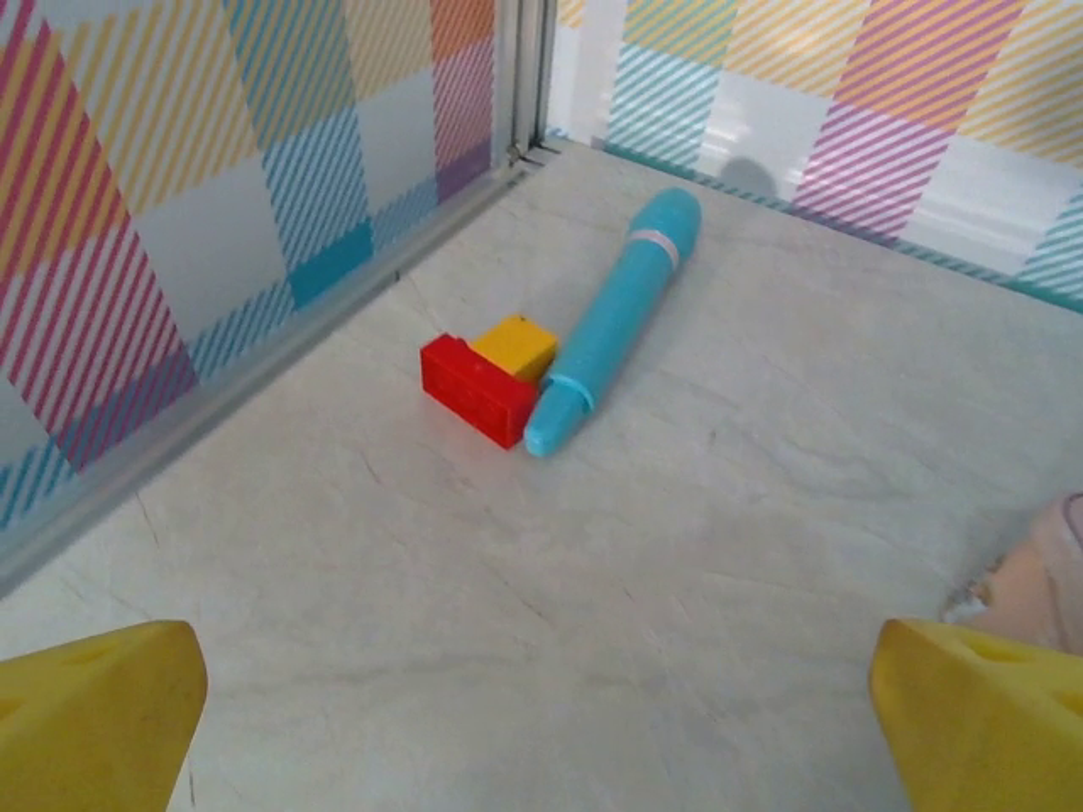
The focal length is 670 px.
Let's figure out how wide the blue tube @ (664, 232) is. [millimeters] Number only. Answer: 34
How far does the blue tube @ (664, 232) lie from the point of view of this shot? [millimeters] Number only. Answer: 423
